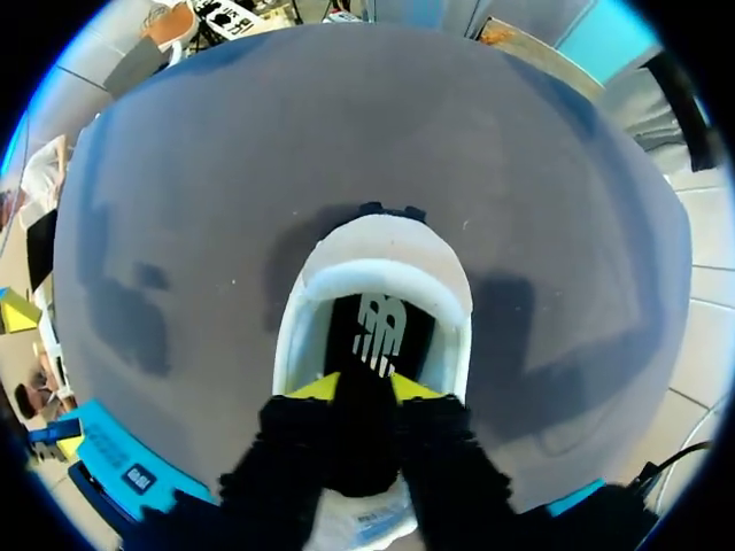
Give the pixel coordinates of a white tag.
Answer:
(374, 519)

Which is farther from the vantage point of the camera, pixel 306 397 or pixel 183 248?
pixel 183 248

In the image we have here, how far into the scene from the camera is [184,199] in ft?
0.584

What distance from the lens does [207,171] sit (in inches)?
6.91

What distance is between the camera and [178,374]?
191 mm

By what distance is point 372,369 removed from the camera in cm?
13.1

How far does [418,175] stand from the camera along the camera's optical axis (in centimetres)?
16.9

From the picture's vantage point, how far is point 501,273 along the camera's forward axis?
0.563ft

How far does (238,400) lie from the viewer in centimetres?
18.9

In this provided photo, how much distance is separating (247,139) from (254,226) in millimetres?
85

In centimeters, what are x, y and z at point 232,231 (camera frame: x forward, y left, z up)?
(17.8, 11.1, 4.2)

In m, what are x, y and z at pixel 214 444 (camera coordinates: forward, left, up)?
(0.196, 0.179, -0.193)

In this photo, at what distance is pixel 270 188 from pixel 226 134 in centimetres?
8.6

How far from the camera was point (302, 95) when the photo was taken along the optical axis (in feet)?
0.550

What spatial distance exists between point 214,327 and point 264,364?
0.190 ft

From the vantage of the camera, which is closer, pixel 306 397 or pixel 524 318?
pixel 306 397

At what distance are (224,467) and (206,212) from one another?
0.985 feet

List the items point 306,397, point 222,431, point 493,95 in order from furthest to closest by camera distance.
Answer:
point 222,431
point 493,95
point 306,397
